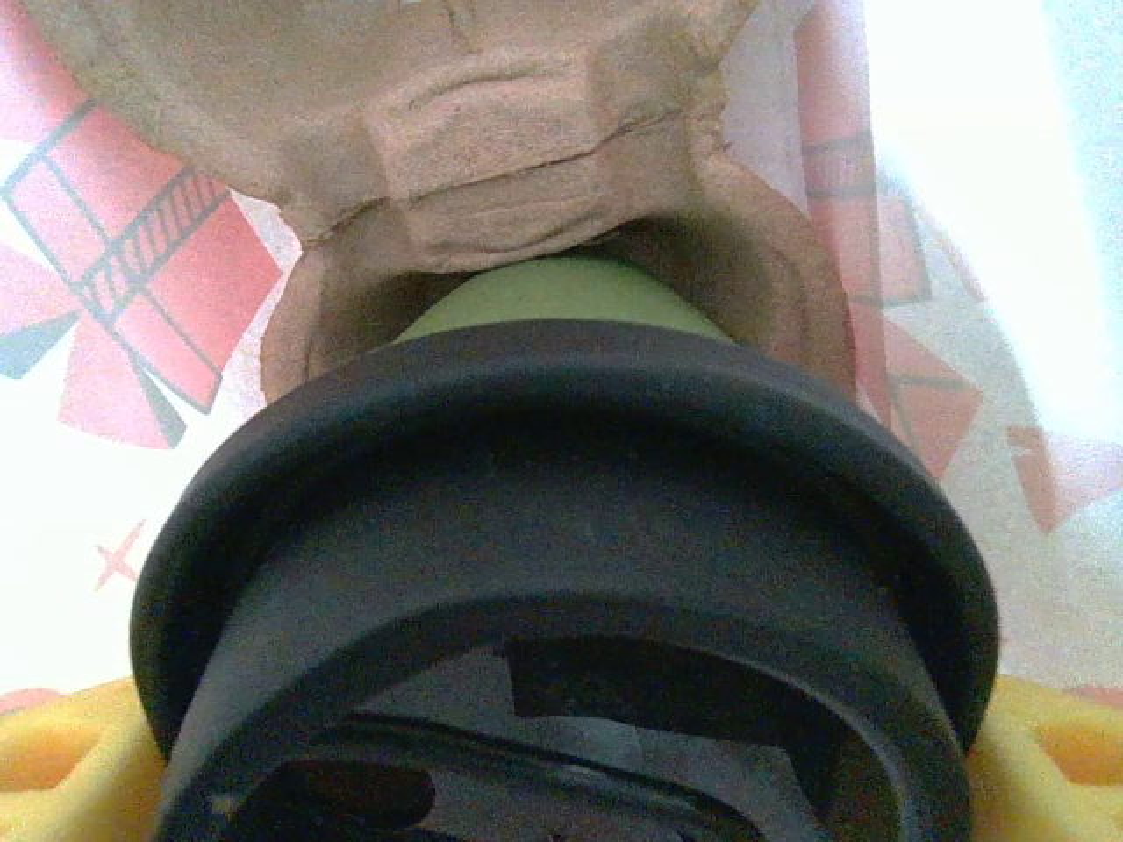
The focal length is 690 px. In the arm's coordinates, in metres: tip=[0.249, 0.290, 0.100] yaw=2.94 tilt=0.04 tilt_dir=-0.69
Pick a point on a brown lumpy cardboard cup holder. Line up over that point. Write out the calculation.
Brown lumpy cardboard cup holder: pixel (529, 123)
Where the gripper would land: (566, 689)
Offset right in the picture ≈ -0.008 m
Offset up in the picture ≈ 0.070 m
Picture right, in the arm's axes = (cos(yaw), sin(yaw)) = (cos(2.94), sin(2.94)) = (-0.980, 0.200)
Picture up, in the arm's axes = (-sin(yaw), cos(yaw)) = (-0.200, -0.980)
Move = offset right × picture right + offset up × picture up = -0.008 × (-0.980, 0.200) + 0.070 × (-0.200, -0.980) = (-0.006, -0.070) m
Target = tip + move = (0.249, 0.290) + (-0.006, -0.070) = (0.243, 0.220) m
Length of the move = √((-0.006)² + (-0.070)²) = 0.070 m
Lined up before moving (within 0.02 m)? 0.070 ≥ 0.02, so no
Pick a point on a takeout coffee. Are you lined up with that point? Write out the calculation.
Takeout coffee: pixel (562, 299)
Where the gripper would land: (566, 689)
Offset right in the picture ≈ -0.001 m
Offset up in the picture ≈ 0.047 m
Picture right, in the arm's axes = (cos(yaw), sin(yaw)) = (cos(2.94), sin(2.94)) = (-0.980, 0.200)
Picture up, in the arm's axes = (-sin(yaw), cos(yaw)) = (-0.200, -0.980)
Move = offset right × picture right + offset up × picture up = -0.001 × (-0.980, 0.200) + 0.047 × (-0.200, -0.980) = (-0.008, -0.046) m
Target = tip + move = (0.249, 0.290) + (-0.008, -0.046) = (0.241, 0.244) m
Length of the move = √((-0.008)² + (-0.046)²) = 0.047 m
Lined up (within 0.02 m)? 0.047 ≥ 0.02, so no
